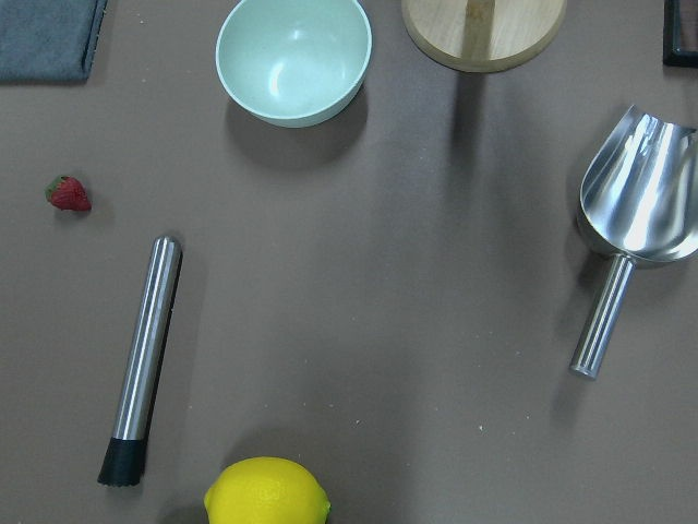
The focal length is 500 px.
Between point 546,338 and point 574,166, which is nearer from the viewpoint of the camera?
point 546,338

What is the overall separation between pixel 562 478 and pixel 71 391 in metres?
0.41

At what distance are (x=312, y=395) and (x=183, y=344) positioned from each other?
0.12 meters

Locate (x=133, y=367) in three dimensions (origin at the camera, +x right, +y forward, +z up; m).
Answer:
(-0.179, 0.416, -0.088)

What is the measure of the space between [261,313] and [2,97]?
0.36 metres

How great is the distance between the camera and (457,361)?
406 mm

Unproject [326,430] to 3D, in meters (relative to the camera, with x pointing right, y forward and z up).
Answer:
(-0.019, 0.407, -0.137)

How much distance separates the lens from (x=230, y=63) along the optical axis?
44.2 cm

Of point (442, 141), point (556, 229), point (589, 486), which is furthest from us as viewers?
point (442, 141)

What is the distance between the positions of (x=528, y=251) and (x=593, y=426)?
5.64 inches

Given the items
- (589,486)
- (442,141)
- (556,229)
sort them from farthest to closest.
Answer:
(442,141)
(556,229)
(589,486)

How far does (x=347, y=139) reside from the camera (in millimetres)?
460

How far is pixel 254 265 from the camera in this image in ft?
1.46

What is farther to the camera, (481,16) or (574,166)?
(481,16)

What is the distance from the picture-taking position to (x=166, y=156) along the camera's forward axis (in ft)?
1.57

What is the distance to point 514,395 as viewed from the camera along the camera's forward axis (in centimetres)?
39.6

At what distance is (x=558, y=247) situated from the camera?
416 millimetres

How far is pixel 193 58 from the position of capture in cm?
49.9

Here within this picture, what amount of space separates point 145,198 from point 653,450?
0.47 m

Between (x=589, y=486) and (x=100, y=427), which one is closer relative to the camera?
(x=589, y=486)

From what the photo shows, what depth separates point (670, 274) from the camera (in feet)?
1.32

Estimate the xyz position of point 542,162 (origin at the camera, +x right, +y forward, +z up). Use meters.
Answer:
(0.165, 0.433, 0.084)

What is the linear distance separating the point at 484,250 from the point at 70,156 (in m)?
0.40
